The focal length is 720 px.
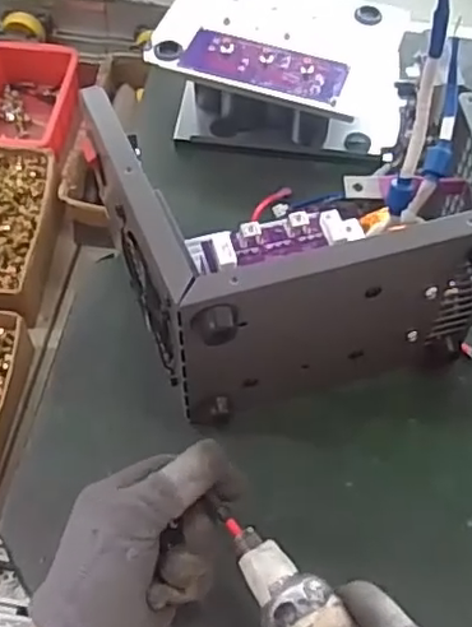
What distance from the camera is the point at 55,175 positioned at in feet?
2.166

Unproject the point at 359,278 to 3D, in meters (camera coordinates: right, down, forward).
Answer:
(0.071, -0.020, 0.413)

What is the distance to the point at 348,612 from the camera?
0.340m

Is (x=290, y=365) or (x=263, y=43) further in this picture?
(x=263, y=43)

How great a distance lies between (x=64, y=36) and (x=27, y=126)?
0.128 metres

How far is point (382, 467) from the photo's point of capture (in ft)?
1.582

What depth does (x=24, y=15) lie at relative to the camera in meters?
0.765

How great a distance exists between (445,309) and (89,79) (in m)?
0.465

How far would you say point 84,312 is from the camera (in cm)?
53.9

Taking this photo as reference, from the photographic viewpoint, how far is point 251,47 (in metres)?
0.601

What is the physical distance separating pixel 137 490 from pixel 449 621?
214mm

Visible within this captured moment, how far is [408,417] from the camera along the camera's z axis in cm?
50.6

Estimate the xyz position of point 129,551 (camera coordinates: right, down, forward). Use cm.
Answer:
(-5.2, 11.6, 35.1)

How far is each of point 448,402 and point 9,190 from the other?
0.425 m

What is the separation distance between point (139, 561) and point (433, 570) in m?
0.199

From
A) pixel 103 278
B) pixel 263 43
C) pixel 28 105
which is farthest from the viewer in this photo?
pixel 28 105

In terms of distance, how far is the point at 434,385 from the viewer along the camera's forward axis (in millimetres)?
518

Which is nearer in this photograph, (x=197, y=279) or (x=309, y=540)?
(x=197, y=279)

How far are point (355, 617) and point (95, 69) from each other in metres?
0.609

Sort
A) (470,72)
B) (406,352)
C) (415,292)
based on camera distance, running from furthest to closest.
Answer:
(470,72), (406,352), (415,292)

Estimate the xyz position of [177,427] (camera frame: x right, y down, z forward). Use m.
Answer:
(-0.039, 0.077, 0.488)

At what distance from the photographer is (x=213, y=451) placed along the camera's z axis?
1.231 ft

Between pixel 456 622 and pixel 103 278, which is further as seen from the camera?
pixel 103 278
